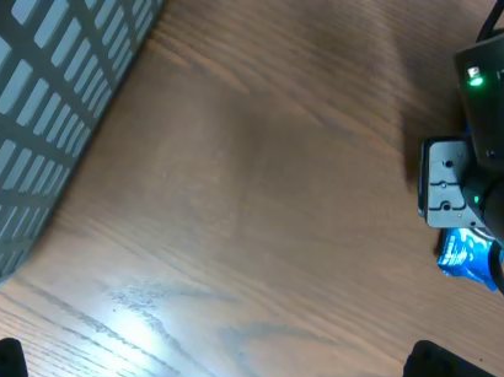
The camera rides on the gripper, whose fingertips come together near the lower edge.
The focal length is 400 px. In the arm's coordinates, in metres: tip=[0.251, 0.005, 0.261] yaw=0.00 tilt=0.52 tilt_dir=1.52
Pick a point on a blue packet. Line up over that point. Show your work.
Blue packet: pixel (462, 262)
Going straight down, the gripper lands at: (201, 278)
Gap right in the image ≈ 0.231 m
Gap up in the image ≈ 0.018 m
Image right, in the arm's axes = (cos(yaw), sin(yaw)) = (cos(0.00), sin(0.00)) = (1.000, 0.000)
Image up, in the arm's axes = (-sin(yaw), cos(yaw)) = (0.000, 1.000)
Move = gap right × image right + gap up × image up = 0.231 × (1.000, 0.000) + 0.018 × (0.000, 1.000) = (0.231, 0.018) m
New position = tip + move = (0.251, 0.005) + (0.231, 0.018) = (0.482, 0.023) m
Distance to move = √(0.231² + 0.018²) = 0.232 m
Lined up before the move (within 0.02 m)? 0.232 ≥ 0.02, so no
